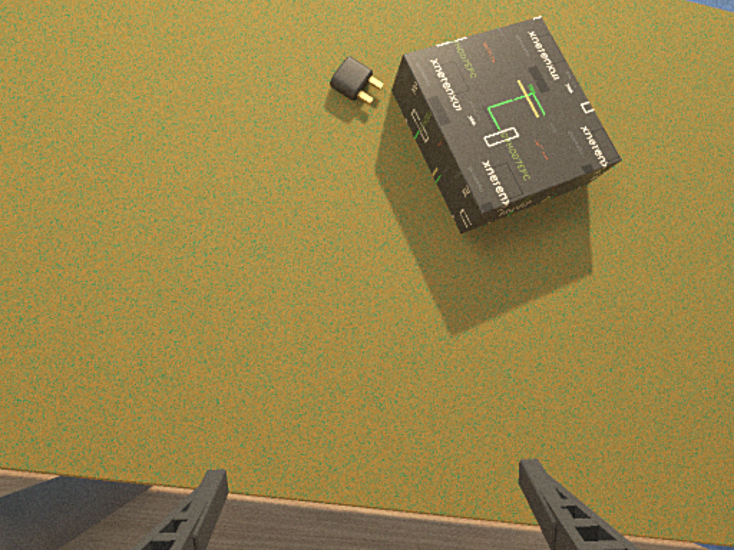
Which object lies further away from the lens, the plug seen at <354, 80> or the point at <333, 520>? point at <333, 520>
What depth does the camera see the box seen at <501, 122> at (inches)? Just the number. 18.0
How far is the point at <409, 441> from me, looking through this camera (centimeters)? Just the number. 42.9
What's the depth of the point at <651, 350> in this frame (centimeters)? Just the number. 48.8
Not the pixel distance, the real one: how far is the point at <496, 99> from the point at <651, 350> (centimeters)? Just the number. 30.2
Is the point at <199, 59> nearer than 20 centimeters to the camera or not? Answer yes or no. no
